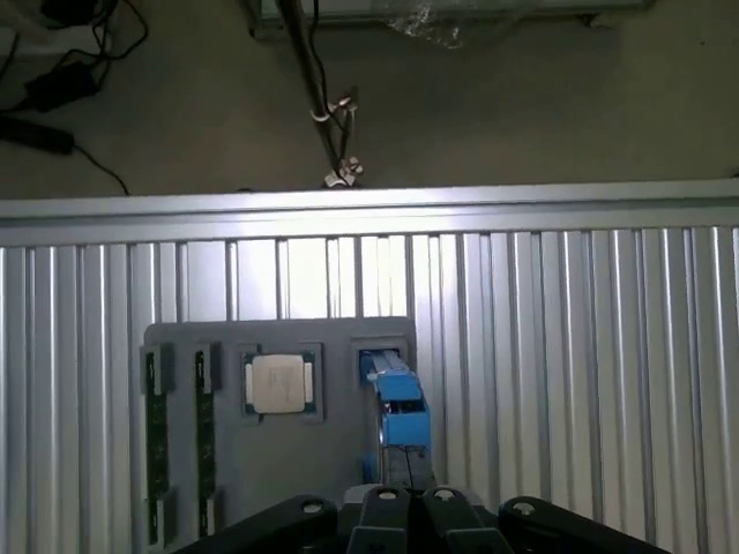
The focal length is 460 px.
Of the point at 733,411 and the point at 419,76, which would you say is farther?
the point at 419,76

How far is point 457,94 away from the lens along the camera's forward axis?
119.4 centimetres

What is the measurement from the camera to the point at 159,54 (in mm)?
1198

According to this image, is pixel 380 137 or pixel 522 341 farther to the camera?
pixel 380 137

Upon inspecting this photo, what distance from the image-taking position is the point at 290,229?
0.355 meters

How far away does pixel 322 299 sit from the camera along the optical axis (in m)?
0.353

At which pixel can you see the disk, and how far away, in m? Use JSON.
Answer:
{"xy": [398, 405], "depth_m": 0.195}

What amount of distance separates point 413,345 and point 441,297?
0.044 m

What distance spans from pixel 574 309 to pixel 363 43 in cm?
108.6

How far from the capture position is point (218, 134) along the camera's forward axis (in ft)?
3.890

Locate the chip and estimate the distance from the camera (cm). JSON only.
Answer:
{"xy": [277, 383], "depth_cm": 33.1}

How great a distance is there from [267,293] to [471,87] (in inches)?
41.49

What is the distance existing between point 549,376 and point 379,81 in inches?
41.06

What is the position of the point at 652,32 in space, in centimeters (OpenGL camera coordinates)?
(76.8, 67.4, -121.4)

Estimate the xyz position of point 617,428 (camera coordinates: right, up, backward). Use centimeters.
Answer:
(19.3, -11.4, -35.0)

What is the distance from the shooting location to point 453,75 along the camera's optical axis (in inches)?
47.15

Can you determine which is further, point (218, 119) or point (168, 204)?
point (218, 119)

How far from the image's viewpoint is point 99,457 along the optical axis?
13.61 inches

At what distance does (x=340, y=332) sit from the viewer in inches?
13.63
